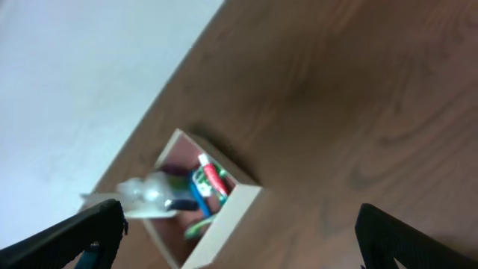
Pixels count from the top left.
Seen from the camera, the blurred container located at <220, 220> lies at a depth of 40.5 cm.
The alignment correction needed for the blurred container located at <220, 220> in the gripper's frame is 2.9 cm left and 23.0 cm down.
